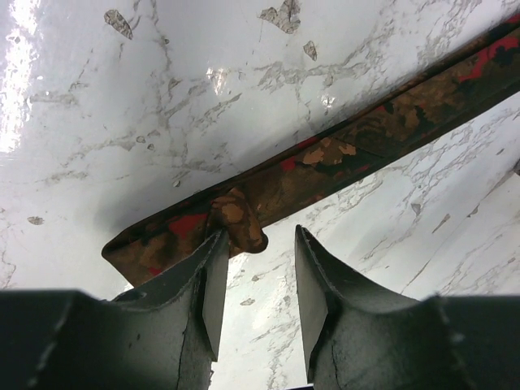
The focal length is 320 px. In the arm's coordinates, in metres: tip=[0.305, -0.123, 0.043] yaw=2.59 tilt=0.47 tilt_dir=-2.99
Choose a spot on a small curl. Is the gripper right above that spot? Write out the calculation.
Small curl: at (237, 226)
Spot straight below the gripper: (256, 229)
Error right in the picture ≈ -0.009 m
Error up in the picture ≈ 0.001 m
Picture right, in the arm's axes = (cos(yaw), sin(yaw)) = (cos(2.59), sin(2.59)) = (-0.852, 0.524)
Picture up, in the arm's axes = (-sin(yaw), cos(yaw)) = (-0.524, -0.852)
Move = error right * picture right + error up * picture up = -0.009 * (-0.852, 0.524) + 0.001 * (-0.524, -0.852) = (0.007, -0.006) m
Goal = tip + move = (0.305, -0.123) + (0.007, -0.006) = (0.312, -0.129) m
Length of the move = sqrt(0.007^2 + (-0.006)^2) = 0.009 m
Lined up (within 0.02 m)? 0.009 < 0.02, so yes
